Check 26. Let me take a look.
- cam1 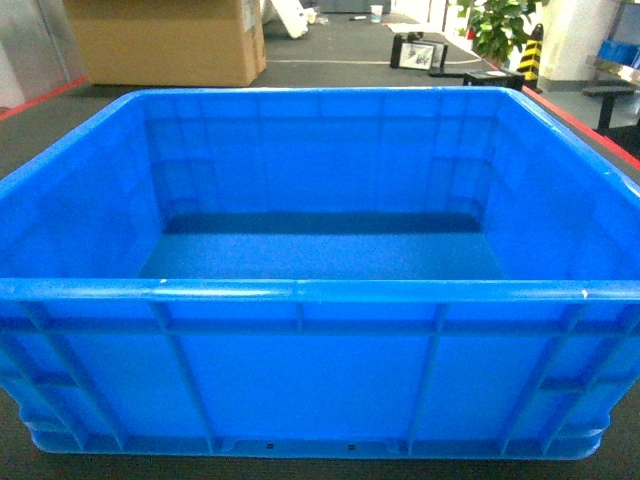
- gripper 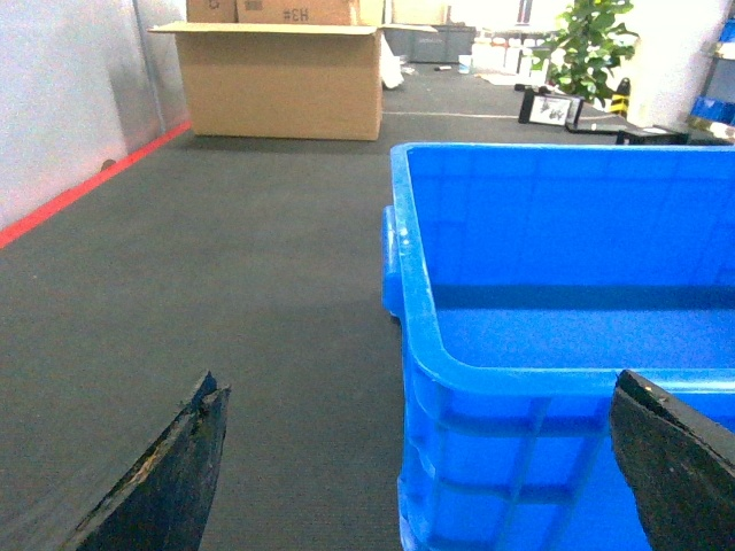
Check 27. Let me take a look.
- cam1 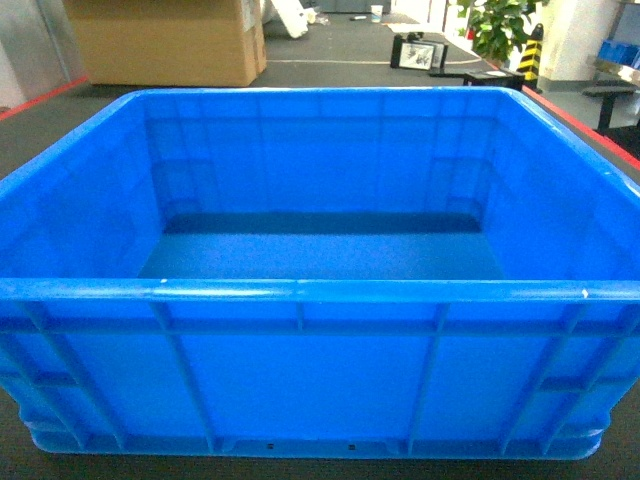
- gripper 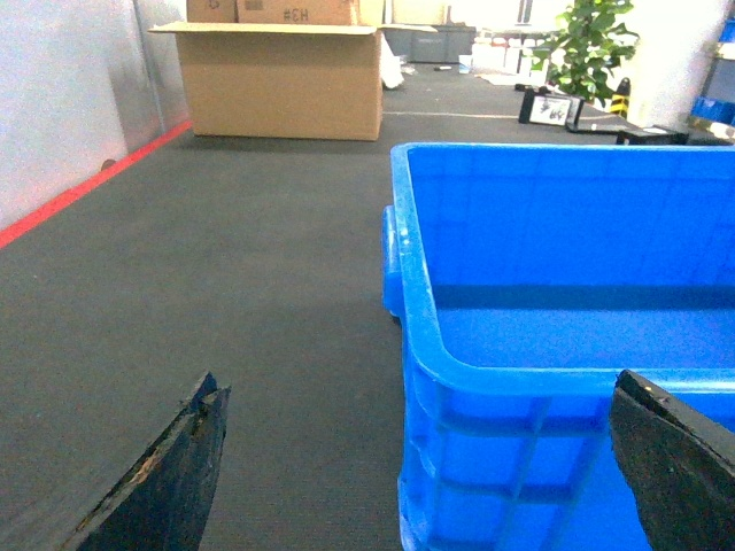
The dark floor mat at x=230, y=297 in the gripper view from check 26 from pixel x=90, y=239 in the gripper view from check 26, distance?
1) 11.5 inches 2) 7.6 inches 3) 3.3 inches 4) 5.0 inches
1)

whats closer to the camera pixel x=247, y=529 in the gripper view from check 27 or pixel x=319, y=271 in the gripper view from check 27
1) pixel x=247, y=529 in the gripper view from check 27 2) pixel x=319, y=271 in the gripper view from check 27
1)

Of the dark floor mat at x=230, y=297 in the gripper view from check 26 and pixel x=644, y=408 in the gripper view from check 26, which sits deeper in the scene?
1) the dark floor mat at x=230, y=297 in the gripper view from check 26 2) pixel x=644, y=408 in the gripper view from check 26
1)

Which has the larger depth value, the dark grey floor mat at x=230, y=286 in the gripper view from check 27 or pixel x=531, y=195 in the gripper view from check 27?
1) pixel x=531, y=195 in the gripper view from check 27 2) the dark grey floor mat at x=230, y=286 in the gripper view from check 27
2)

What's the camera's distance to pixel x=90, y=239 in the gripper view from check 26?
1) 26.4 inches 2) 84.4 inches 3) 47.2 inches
1)

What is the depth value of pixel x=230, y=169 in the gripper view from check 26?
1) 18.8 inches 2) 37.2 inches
2)

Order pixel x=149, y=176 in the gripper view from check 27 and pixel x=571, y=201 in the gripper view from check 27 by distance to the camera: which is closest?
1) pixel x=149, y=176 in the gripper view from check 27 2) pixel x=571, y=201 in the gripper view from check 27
2)

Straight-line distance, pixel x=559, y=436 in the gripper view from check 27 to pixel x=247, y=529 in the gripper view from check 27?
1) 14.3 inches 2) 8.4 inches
2)

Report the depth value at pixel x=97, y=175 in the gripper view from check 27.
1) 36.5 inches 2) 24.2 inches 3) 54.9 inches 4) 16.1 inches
1)

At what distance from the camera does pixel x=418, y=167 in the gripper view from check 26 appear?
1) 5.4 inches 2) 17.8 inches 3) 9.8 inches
2)

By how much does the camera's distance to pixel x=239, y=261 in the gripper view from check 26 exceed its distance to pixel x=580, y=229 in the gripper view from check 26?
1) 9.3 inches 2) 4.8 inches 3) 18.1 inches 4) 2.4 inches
2)

